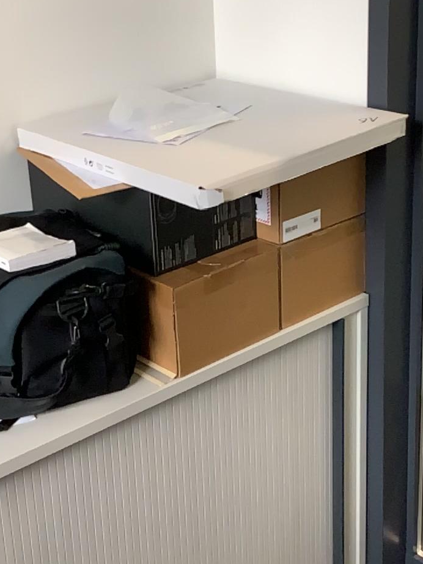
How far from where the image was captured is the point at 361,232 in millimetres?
1909

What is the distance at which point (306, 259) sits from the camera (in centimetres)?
184

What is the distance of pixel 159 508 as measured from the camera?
5.88 feet

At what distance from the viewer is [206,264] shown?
168 centimetres

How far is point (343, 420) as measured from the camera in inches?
80.7

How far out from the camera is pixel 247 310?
1.78m

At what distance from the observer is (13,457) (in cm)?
152

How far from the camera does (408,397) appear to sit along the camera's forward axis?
6.85 ft

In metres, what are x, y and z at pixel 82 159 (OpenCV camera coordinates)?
(-0.22, -0.21, 1.66)

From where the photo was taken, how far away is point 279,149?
1624 mm
